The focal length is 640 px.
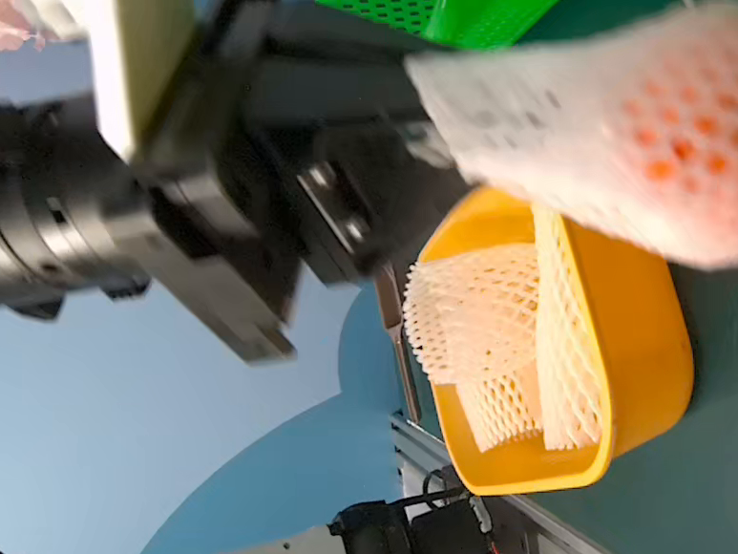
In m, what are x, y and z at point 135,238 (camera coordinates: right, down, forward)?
(-0.057, -0.010, 0.197)

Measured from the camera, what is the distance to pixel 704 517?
0.992ft

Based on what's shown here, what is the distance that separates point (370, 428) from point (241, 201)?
0.761 metres

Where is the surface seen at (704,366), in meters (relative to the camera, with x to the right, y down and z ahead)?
(0.165, 0.042, 0.289)

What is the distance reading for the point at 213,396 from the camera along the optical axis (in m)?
0.880

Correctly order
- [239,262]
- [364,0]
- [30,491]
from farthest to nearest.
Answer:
[30,491] > [364,0] > [239,262]

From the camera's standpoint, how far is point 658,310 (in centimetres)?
28.8

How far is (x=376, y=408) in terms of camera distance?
0.917 meters

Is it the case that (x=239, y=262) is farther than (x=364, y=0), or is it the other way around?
(x=364, y=0)

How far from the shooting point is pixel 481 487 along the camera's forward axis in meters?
0.422

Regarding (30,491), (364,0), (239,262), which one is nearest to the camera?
(239,262)

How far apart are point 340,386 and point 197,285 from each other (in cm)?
71.6

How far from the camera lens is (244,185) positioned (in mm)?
185

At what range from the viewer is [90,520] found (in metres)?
0.860

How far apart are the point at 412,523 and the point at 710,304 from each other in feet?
1.260

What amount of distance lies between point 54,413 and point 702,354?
0.753 meters

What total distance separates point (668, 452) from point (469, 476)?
165 mm

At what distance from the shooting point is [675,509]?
32.6 centimetres

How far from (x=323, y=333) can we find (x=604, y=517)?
1.785ft

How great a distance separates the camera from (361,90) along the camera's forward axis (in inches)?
7.18

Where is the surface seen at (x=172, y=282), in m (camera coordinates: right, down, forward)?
(-0.050, 0.001, 0.204)
